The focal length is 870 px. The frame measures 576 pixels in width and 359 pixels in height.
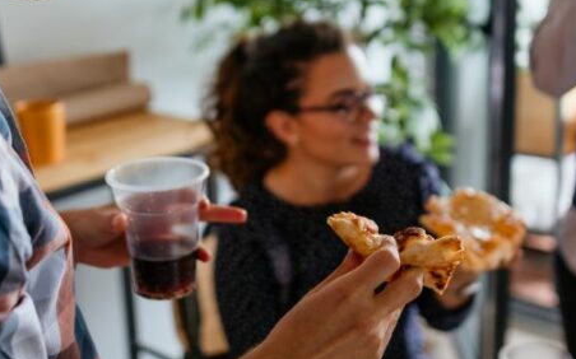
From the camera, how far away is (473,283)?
5.33 ft

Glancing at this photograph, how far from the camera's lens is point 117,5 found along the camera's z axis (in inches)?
97.1

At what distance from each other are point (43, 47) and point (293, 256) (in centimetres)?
126

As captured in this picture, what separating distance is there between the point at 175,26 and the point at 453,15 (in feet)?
2.85

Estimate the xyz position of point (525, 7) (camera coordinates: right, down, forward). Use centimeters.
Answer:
(75, -55, 272)

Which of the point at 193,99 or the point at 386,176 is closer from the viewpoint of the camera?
the point at 386,176

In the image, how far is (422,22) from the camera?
2.73 m

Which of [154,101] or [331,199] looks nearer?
[331,199]

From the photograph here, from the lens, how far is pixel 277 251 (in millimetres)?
1390

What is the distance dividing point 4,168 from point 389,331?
0.37m

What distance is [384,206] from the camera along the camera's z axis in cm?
132

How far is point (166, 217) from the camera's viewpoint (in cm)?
111

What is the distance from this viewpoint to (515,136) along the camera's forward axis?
9.35 feet

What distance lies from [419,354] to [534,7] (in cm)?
151

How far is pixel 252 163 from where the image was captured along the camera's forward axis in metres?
1.76

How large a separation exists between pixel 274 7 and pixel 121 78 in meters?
0.48

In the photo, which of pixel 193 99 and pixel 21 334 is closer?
pixel 21 334

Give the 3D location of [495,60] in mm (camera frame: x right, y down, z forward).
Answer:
(646, -372, 2681)

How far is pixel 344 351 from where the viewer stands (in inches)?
30.4

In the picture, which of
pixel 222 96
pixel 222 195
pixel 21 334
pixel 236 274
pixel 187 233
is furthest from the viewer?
pixel 222 195

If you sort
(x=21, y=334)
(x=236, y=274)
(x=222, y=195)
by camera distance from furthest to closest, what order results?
1. (x=222, y=195)
2. (x=236, y=274)
3. (x=21, y=334)

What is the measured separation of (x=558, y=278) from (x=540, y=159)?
1.42 meters

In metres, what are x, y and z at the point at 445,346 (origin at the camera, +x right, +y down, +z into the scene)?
(0.39, 0.41, 2.16)
